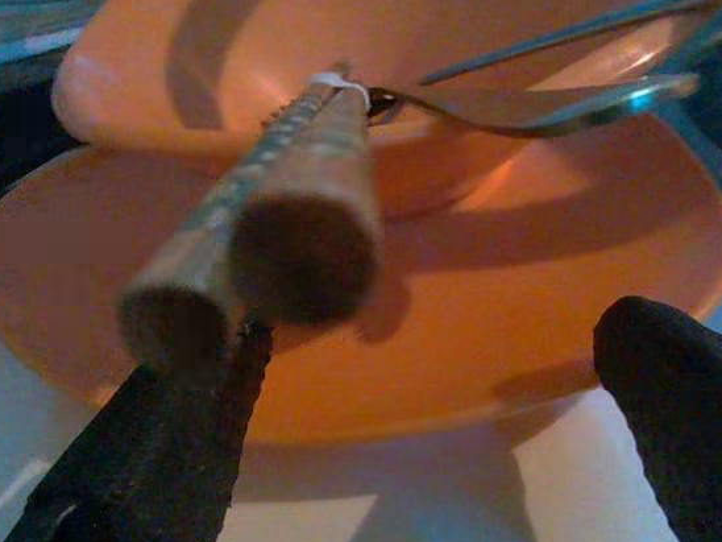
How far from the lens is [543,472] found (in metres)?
0.111

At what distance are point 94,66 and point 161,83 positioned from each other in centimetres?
2.1

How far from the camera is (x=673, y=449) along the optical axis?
74mm

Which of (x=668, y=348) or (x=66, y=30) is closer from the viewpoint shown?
(x=668, y=348)

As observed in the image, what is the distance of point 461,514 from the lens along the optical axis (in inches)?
4.28

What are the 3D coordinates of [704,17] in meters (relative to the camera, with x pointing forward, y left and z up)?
(0.101, -0.068, 0.050)

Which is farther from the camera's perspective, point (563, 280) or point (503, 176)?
point (503, 176)

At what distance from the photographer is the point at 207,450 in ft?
0.239

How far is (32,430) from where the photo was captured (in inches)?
5.57

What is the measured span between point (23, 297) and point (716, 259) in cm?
17.9

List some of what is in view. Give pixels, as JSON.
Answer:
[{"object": "fork", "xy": [543, 102]}]

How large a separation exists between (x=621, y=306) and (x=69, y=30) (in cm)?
31.5

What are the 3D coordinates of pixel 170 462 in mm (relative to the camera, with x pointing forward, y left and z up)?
(65, 23, -23)

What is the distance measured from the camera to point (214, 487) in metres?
0.074

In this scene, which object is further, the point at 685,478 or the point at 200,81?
the point at 200,81

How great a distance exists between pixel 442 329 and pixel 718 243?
0.068 m

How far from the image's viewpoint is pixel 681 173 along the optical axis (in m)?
0.145

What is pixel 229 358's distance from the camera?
0.080 meters
